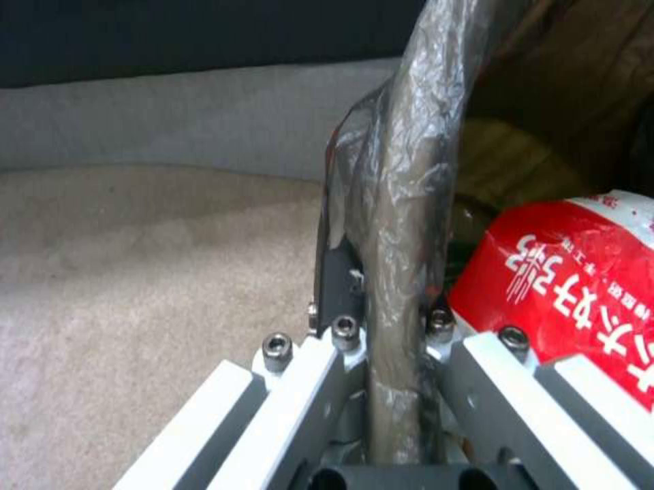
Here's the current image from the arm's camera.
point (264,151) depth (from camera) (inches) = 21
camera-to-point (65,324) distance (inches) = 16
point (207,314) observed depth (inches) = 16
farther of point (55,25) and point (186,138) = point (186,138)
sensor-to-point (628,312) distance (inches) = 5
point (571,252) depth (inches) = 6
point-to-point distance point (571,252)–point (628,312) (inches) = 1
